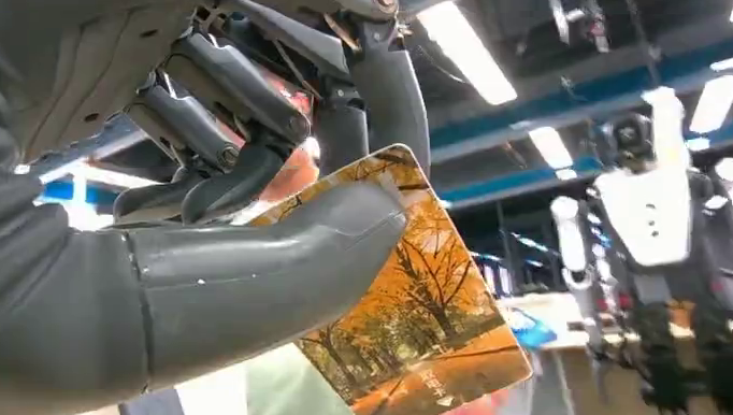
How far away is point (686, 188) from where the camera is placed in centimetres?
158.2

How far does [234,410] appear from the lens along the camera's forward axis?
1.858 feet

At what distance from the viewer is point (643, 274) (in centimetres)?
169.8

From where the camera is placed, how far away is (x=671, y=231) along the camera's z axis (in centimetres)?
160.7

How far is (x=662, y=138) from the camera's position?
5.473ft

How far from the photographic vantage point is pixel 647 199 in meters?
1.653

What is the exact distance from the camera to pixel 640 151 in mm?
1746

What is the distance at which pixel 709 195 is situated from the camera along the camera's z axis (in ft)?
5.320
